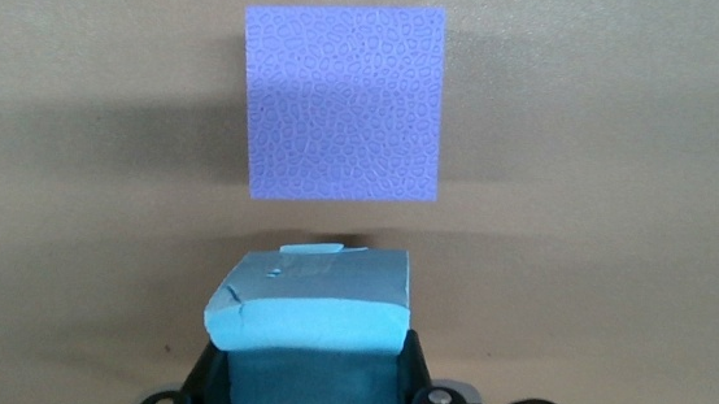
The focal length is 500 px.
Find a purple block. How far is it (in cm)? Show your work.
Position in the image: (343, 103)
Edges: (247, 102), (442, 104)
Apparent size = sqrt((442 - 247)**2 + (104 - 102)**2) = 195 px
True size ~ 5.8 cm
Distance = focal length * true size / apparent size = 500 * 5.8 / 195 = 14.9 cm
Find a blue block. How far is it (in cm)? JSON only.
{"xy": [306, 324], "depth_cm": 14.0}
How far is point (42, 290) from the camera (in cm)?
23.0
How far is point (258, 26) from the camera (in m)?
0.144
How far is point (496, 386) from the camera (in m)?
0.237
